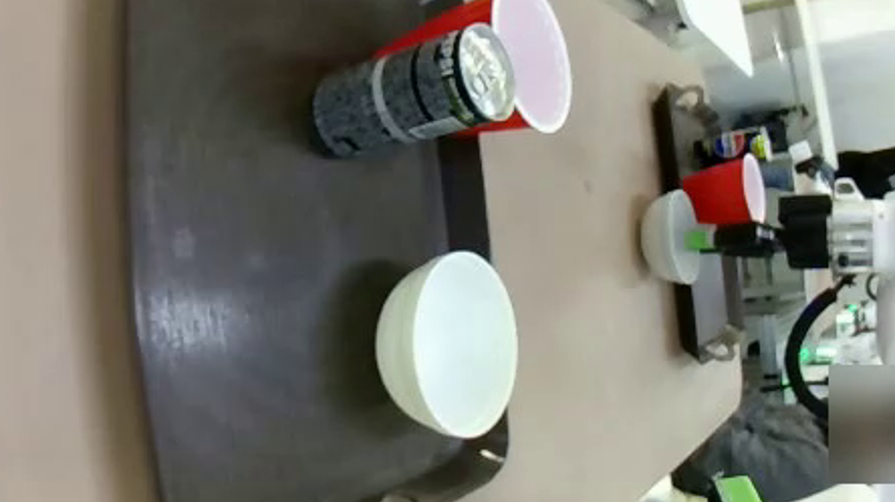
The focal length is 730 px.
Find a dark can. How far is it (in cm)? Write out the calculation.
Position in the image: (446, 83)
Endpoints: (398, 52), (426, 138)
Size in pixels = √((426 - 398)² + (138 - 52)²) = 90 px
Physical size ≈ 4.8 cm
Distance from the camera = focal length · physical size / size in pixels = 730 · 4.8 / 90 = 38.9 cm
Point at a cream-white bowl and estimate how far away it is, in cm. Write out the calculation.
Position in the image: (446, 325)
Endpoints: (446, 255), (446, 434)
Size in pixels = 434 - 255 = 179 px
Physical size ≈ 10.4 cm
Distance from the camera = focal length · physical size / size in pixels = 730 · 10.4 / 179 = 42.4 cm
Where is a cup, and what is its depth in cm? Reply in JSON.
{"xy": [515, 11], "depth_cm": 50.3}
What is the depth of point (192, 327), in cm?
33.2
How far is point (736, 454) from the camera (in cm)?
183.1
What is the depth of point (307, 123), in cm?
41.6
